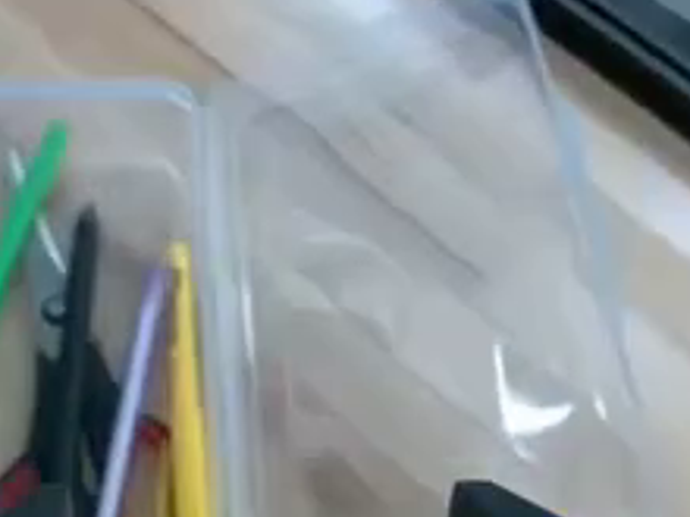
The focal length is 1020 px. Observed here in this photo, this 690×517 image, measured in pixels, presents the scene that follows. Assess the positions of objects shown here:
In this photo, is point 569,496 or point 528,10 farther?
point 528,10

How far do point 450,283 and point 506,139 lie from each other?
8.5 centimetres

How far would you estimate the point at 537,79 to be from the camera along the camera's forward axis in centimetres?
50.0

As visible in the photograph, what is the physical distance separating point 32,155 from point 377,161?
0.147m

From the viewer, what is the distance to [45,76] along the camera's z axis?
0.445 metres

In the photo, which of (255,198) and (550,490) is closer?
(550,490)

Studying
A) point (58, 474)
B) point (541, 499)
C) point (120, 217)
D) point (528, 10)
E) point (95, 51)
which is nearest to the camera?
point (58, 474)

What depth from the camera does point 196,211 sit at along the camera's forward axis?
421 mm

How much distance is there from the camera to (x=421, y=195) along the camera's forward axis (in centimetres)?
44.9

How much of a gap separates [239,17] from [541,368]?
0.213 metres

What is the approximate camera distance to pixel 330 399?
0.385 meters

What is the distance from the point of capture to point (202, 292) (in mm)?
399

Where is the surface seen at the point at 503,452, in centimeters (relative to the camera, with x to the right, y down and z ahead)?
(5.8, 7.3, 38.7)

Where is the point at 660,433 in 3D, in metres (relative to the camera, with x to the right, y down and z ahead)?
(0.118, 0.068, 0.405)

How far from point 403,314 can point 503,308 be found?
42 millimetres

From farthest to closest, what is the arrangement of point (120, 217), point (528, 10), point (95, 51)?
point (528, 10) → point (95, 51) → point (120, 217)

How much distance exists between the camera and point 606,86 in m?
0.506

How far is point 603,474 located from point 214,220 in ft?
0.589

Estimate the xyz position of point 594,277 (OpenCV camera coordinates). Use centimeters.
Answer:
(10.0, 0.9, 44.2)

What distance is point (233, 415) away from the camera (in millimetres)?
372

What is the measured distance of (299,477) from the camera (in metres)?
0.363

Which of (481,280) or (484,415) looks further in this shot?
(481,280)

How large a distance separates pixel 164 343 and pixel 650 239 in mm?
217
